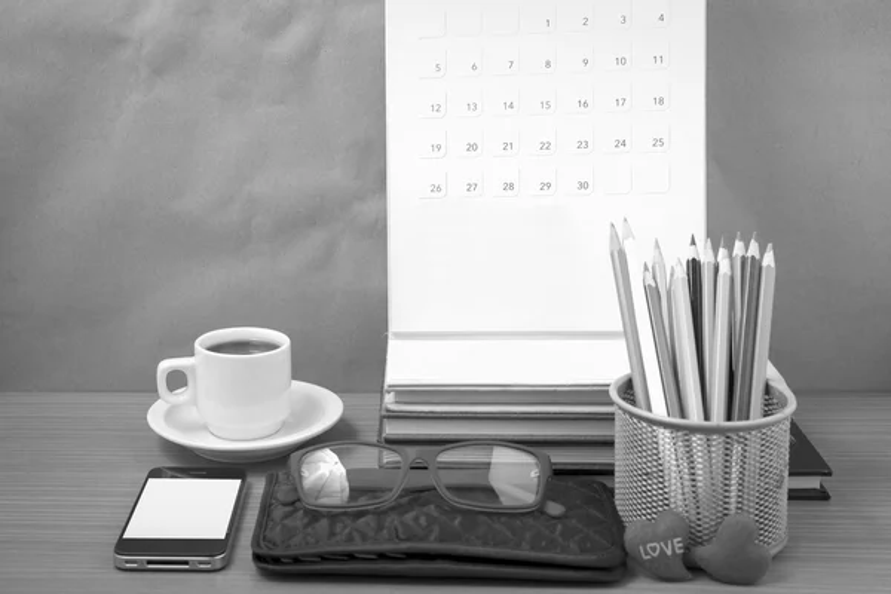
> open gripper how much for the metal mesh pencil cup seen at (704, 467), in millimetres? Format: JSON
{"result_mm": 91}
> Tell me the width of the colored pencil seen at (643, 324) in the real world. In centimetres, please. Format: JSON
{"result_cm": 0.6}
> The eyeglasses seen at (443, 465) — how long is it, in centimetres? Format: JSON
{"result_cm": 14.5}
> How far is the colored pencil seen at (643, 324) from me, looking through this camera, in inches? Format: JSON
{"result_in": 31.4}
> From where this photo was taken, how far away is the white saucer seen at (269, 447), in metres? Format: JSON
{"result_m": 0.900}
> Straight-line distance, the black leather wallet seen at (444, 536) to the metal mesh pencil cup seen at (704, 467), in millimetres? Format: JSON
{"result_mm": 141}
